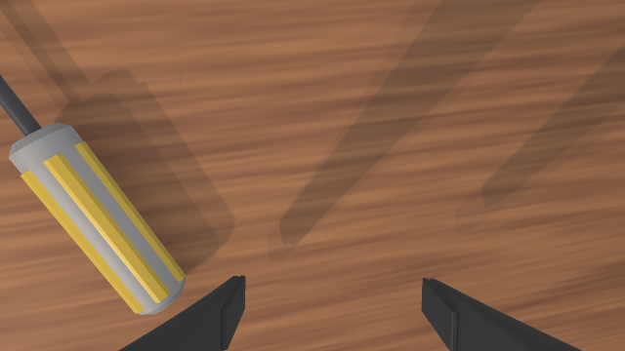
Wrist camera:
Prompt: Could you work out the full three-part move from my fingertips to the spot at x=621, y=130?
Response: 14.9cm right, then 6.9cm up, then 4.2cm forward

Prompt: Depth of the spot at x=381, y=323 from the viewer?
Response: 19.8cm

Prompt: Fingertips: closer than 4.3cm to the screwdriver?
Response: no

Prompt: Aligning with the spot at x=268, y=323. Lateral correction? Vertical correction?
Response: 3.0cm left, then 2.3cm down

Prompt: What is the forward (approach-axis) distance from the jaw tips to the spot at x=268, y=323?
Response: 2.4cm

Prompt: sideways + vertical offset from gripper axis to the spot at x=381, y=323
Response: 2.6cm right, then 2.9cm down

